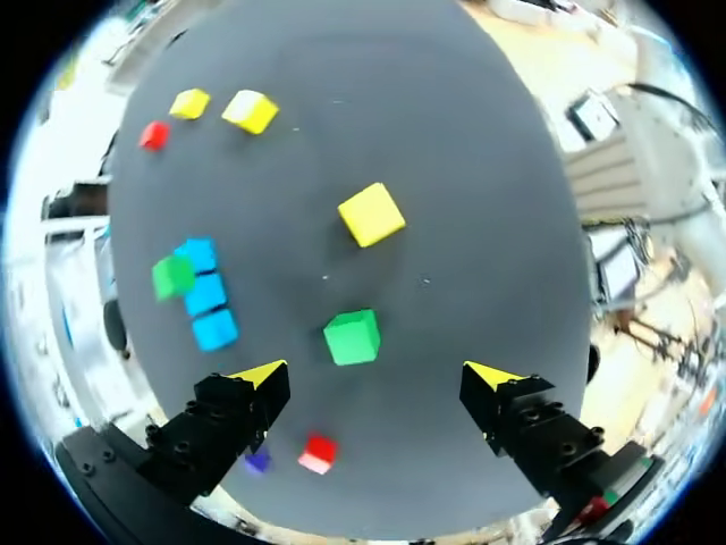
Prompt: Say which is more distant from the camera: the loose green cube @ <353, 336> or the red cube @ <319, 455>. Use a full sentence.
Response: Checking the loose green cube @ <353, 336> against the red cube @ <319, 455>, the farther from the camera turns out to be the red cube.

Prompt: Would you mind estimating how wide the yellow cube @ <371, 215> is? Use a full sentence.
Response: To fit around the yellow cube @ <371, 215>, the fingers should spread 1.2 in.

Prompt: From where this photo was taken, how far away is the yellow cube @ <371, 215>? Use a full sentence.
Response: Relative to the camera, the yellow cube @ <371, 215> sits at a depth of 5.5 in.

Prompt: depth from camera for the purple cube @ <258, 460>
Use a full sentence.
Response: By my estimate, the purple cube @ <258, 460> is 8.5 in from the camera.

